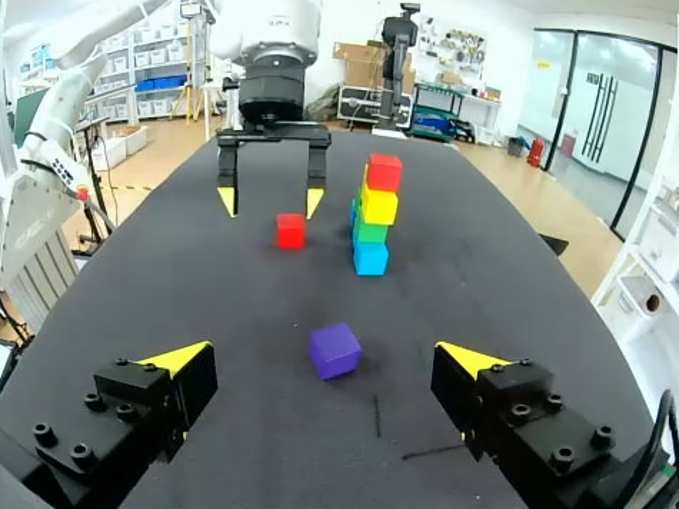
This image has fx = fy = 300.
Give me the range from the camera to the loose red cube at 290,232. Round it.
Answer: around 13 inches
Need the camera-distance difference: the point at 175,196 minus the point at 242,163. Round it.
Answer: around -5 inches
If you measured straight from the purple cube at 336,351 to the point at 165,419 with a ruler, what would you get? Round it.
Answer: around 6 inches
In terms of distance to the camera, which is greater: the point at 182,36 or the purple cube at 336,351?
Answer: the point at 182,36
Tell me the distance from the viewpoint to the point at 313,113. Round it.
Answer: around 163 inches
